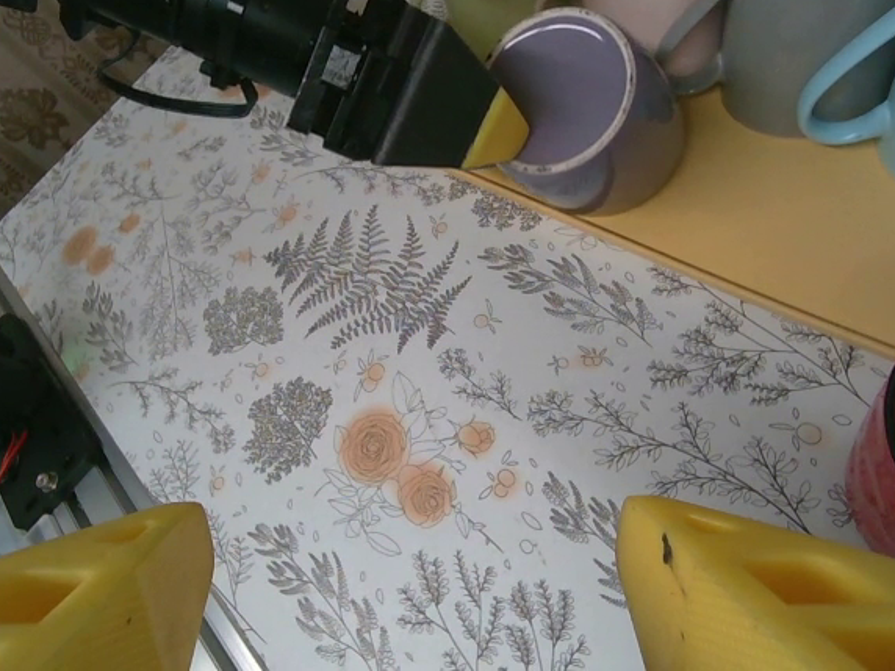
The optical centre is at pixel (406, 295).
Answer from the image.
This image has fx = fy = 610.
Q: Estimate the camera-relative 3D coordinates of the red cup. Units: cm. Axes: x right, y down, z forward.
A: (14.4, 4.9, 18.4)
